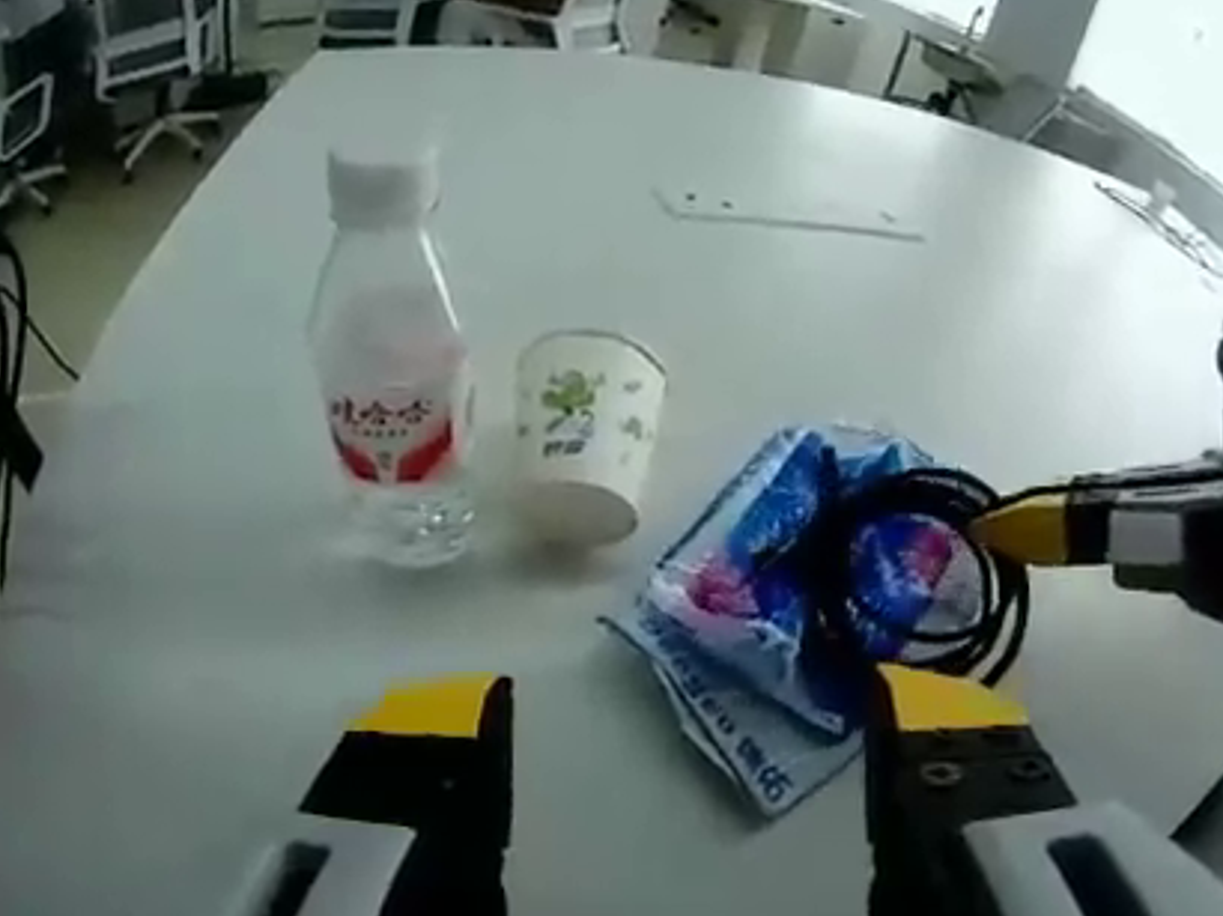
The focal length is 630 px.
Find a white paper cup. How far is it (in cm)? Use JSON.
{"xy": [589, 431], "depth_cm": 24.8}
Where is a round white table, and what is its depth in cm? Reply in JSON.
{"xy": [612, 141], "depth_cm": 62.7}
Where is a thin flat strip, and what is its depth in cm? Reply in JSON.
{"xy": [791, 213], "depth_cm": 57.9}
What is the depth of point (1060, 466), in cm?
39.4
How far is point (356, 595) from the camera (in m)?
0.227
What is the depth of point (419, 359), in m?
0.172
